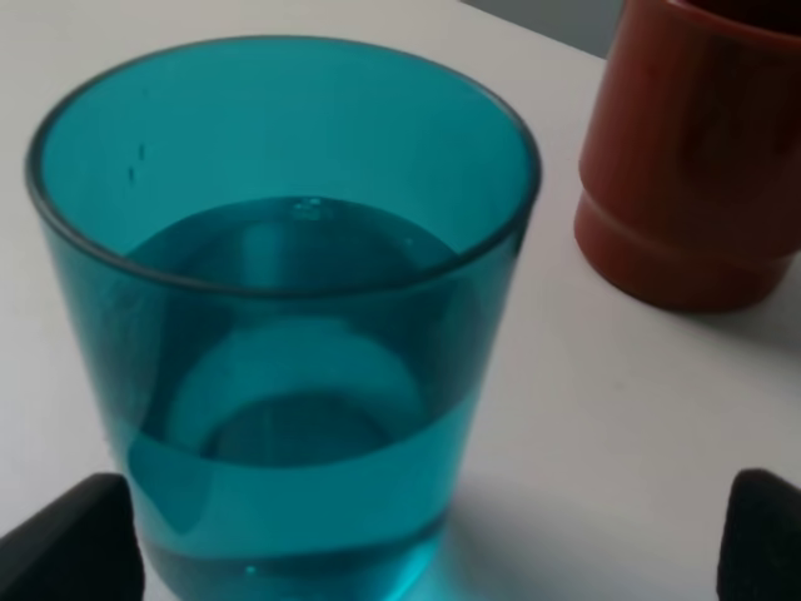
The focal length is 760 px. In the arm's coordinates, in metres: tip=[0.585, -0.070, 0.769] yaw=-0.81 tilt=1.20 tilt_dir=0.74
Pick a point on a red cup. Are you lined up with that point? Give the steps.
Red cup: pixel (688, 219)
Going straight down, the gripper lands: below the picture
Error right in the picture ≈ 0.084 m
Error up in the picture ≈ 0.107 m
Picture right, in the arm's axes = (cos(yaw), sin(yaw)) = (cos(-0.81), sin(-0.81)) = (0.689, -0.724)
Picture up, in the arm's axes = (-sin(yaw), cos(yaw)) = (0.724, 0.689)
Move = error right * picture right + error up * picture up = 0.084 * (0.689, -0.724) + 0.107 * (0.724, 0.689) = (0.135, 0.013) m
Target = tip + move = (0.585, -0.070) + (0.135, 0.013) = (0.720, -0.057) m
Distance to move = sqrt(0.135^2 + 0.013^2) = 0.136 m
Lined up (within 0.02 m)? 0.136 >= 0.02, so no
